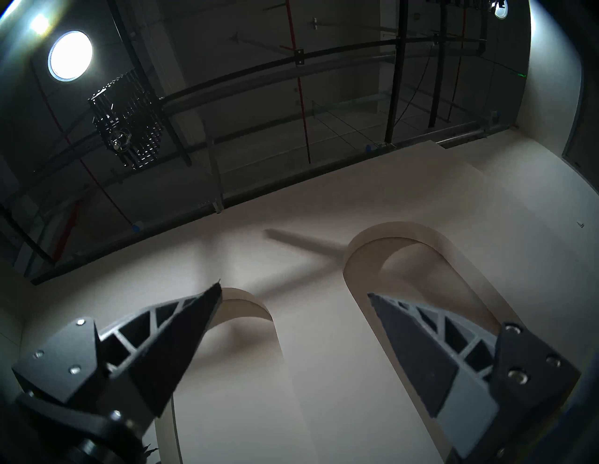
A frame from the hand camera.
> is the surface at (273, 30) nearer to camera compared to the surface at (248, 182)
Yep
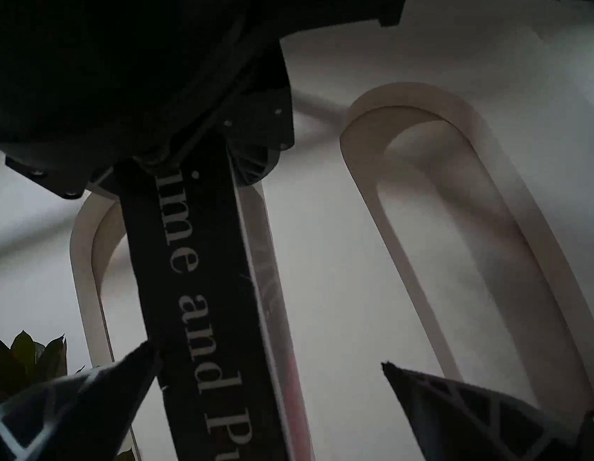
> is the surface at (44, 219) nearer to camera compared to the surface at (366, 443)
Nope
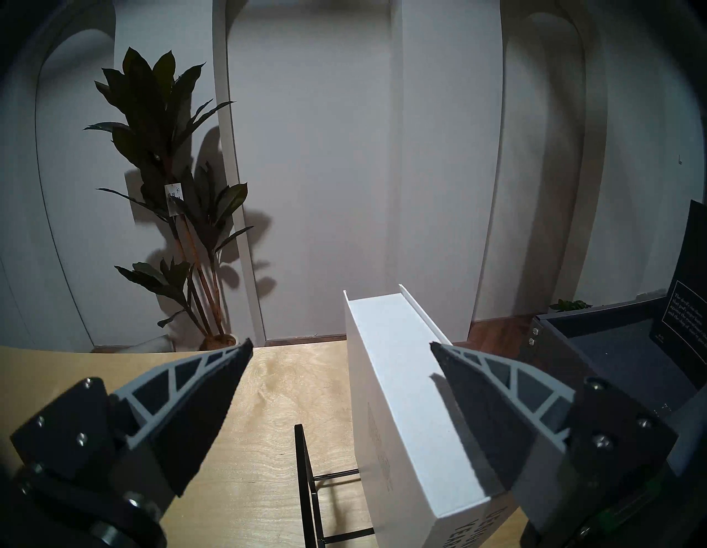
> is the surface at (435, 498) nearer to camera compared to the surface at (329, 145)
Yep
